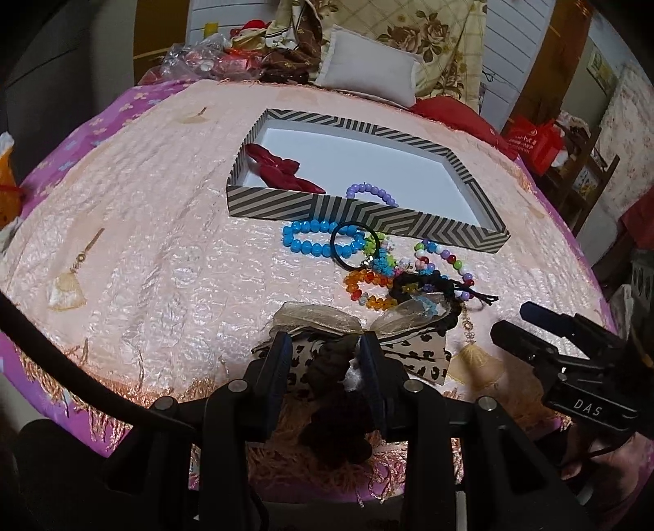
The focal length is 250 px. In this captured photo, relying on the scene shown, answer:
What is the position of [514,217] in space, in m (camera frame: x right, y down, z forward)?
(0.362, -0.108, 0.378)

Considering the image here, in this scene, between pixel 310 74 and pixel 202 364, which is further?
pixel 310 74

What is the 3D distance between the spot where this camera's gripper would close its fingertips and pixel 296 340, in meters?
0.026

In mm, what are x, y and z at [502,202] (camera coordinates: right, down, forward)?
(354, -144, 402)

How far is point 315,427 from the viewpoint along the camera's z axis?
118mm

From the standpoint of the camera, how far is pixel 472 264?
0.259 metres

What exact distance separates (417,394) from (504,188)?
0.603 meters

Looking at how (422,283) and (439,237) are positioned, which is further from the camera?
(439,237)

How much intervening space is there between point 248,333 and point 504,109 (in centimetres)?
163.8

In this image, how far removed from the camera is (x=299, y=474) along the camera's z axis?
0.378 feet

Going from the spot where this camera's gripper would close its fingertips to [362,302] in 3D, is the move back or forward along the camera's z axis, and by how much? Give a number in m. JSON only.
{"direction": "forward", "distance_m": 0.067}

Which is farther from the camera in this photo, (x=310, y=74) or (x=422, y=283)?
(x=310, y=74)

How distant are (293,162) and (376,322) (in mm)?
217

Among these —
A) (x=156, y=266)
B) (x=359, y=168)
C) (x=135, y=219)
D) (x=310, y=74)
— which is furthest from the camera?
(x=310, y=74)

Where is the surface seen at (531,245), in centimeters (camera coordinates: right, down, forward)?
(36.6, -5.1, 33.7)

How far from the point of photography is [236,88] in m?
0.501

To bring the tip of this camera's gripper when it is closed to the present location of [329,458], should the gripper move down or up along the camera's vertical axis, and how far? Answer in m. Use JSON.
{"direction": "down", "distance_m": 0.072}

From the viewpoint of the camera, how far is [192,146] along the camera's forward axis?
0.299m

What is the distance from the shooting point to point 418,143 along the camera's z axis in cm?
37.8

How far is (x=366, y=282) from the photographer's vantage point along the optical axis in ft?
0.698

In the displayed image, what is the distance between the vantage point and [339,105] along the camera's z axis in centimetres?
51.2

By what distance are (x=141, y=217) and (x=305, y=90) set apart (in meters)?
0.585

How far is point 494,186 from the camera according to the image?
44.2 cm

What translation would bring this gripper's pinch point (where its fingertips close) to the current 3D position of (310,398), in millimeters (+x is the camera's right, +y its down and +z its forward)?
(-10, 42, 11)

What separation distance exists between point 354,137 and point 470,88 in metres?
0.955

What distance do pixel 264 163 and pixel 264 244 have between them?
0.104m

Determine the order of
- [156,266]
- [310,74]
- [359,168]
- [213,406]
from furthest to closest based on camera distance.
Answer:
[310,74] → [359,168] → [156,266] → [213,406]
